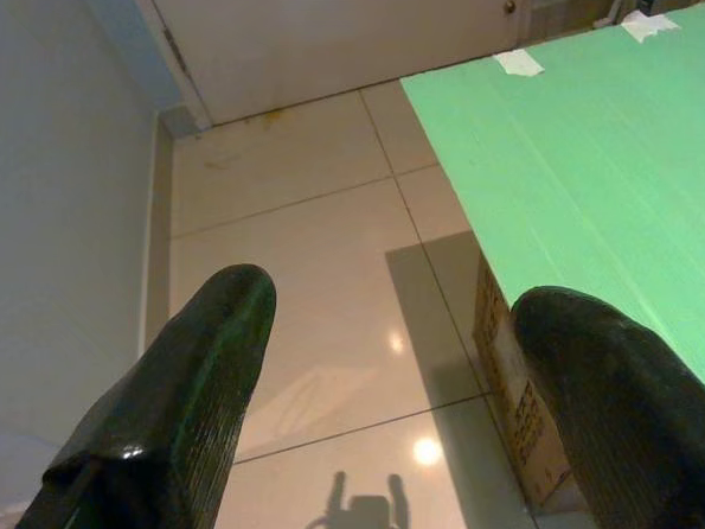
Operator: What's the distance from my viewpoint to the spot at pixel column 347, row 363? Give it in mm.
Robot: 860 mm
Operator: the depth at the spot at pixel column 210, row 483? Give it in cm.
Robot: 6.7 cm
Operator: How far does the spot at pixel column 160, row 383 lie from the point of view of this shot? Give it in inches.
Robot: 2.4 in
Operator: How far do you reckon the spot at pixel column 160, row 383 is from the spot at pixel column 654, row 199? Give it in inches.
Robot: 14.4 in
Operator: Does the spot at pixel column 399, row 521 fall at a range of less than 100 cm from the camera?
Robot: Yes
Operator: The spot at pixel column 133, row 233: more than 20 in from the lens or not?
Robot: Yes
